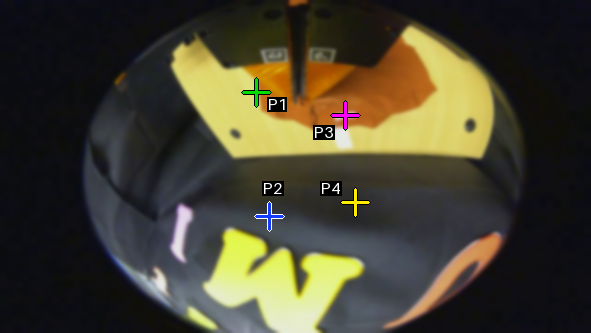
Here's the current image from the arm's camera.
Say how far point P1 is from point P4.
426mm

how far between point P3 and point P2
365mm

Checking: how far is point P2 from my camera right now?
363mm

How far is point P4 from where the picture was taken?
331mm

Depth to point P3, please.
368mm

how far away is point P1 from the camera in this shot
366mm

